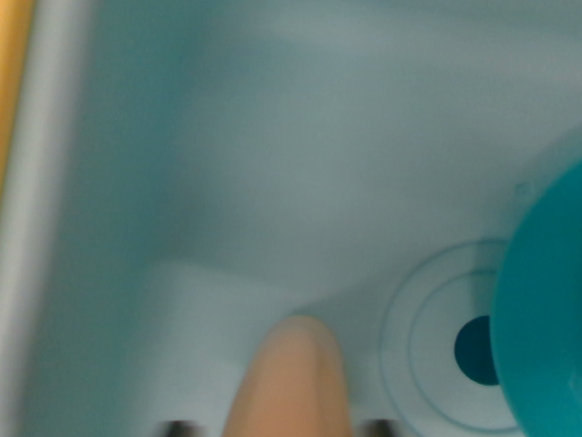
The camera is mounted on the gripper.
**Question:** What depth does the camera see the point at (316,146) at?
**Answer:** about 18.4 cm

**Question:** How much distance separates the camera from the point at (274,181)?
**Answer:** about 18.5 cm

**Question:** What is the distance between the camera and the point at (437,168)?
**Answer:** about 18.3 cm

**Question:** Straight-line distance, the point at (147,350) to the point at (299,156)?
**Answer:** about 6.5 cm

